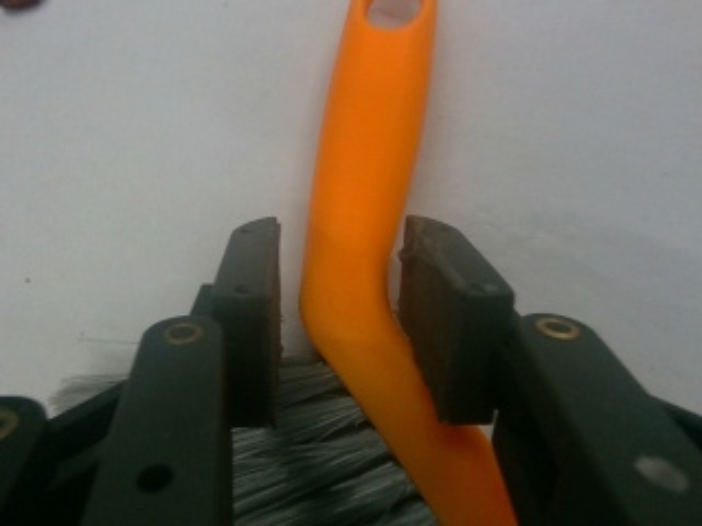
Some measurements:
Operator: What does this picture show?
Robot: It shows a robot gripper with its dark fingers on either side of the orange handle of a grey-bristled brush.
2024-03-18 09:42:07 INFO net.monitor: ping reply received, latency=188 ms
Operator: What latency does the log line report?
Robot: The log line reports a latency of 188 ms.
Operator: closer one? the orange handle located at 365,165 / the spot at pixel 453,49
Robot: The orange handle located at 365,165, it seems.
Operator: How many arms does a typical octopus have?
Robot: Eight arms
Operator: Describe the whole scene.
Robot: A brush with a bent orange handle and grey bristles lies on a plain white surface. Two dark gripper fingers reach in from the bottom of the view, one on each side of the handle. A small part of a dark reddish object shows at the top left corner.
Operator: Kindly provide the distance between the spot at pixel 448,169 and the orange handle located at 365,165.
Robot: My estimate is 1.4 inches.
